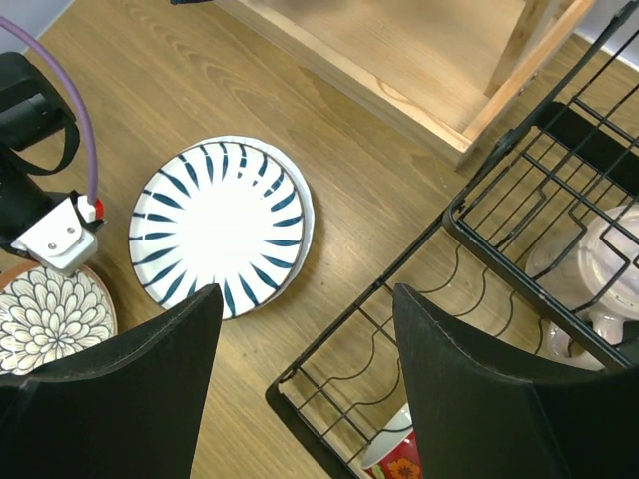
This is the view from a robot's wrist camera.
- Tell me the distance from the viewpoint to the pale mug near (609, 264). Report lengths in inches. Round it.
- Approximately 11 inches.
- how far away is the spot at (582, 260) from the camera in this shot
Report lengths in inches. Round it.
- Approximately 11 inches.
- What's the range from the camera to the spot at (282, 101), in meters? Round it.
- Approximately 0.50 meters.
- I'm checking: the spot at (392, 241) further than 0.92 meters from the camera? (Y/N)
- N.
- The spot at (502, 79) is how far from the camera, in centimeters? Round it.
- Approximately 41 centimeters.
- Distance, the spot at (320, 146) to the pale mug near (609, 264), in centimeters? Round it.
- Approximately 32 centimeters.
